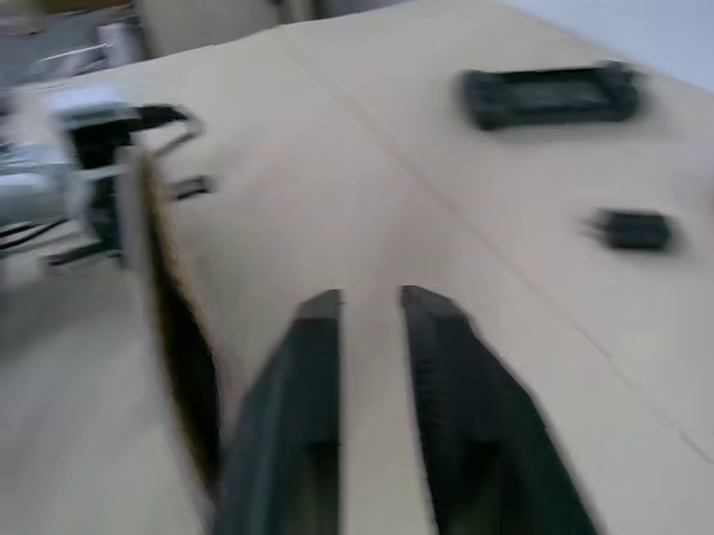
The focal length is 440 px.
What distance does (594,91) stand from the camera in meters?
0.518

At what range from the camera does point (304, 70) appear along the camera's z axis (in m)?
0.674

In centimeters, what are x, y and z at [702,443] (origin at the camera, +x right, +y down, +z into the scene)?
(21.8, 10.9, 26.9)

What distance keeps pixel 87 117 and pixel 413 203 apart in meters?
0.287

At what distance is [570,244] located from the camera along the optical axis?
38.9 cm

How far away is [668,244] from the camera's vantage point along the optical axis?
37.7 centimetres

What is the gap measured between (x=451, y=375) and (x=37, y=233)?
443 millimetres

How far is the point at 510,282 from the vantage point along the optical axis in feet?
1.201

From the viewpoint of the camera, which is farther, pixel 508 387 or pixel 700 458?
pixel 700 458

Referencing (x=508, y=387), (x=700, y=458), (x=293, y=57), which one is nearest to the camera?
(x=508, y=387)

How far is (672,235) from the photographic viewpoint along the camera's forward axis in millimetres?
383

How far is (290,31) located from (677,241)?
0.699m

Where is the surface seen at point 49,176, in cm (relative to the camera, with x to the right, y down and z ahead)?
(-23.9, -7.3, 34.7)

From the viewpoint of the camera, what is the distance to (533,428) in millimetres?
63

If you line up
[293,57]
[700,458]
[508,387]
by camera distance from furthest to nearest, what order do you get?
1. [293,57]
2. [700,458]
3. [508,387]

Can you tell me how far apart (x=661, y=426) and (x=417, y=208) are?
26.2 centimetres

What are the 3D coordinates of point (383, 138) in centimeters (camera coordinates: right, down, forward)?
(4.0, -15.5, 52.7)

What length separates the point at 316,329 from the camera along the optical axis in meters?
0.077

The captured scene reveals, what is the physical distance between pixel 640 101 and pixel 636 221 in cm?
23.4

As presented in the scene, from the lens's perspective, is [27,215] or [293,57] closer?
[27,215]

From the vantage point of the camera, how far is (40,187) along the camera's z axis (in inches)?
13.59

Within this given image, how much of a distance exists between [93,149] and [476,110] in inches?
15.56
